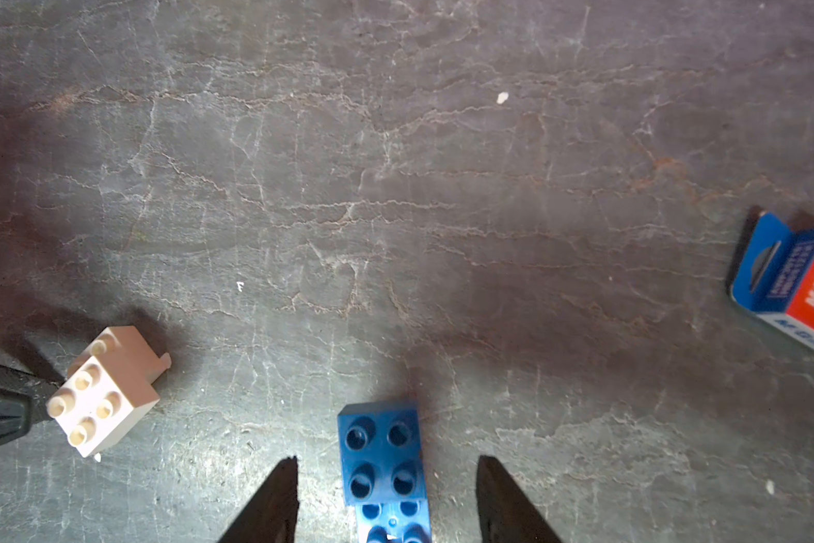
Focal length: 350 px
How much left-right adjustment before the fingers are lined up with the square blue brick at pixel (376,426)?
0.3 centimeters left.
how far ahead along the gripper direction is the square blue brick at pixel (376,426)
3.4 centimeters.
